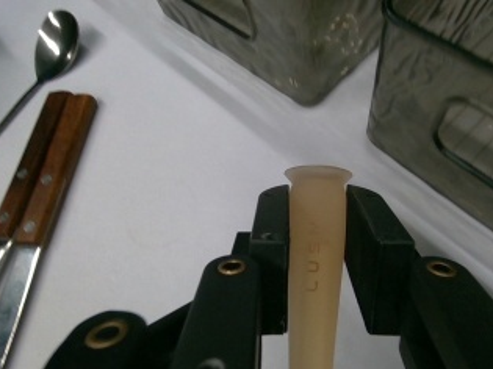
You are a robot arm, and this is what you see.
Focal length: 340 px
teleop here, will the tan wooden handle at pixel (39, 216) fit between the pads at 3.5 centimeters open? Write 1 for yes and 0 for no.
1
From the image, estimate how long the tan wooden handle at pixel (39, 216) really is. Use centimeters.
It's about 9.3 centimeters long.
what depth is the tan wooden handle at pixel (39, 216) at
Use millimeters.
178 millimeters.
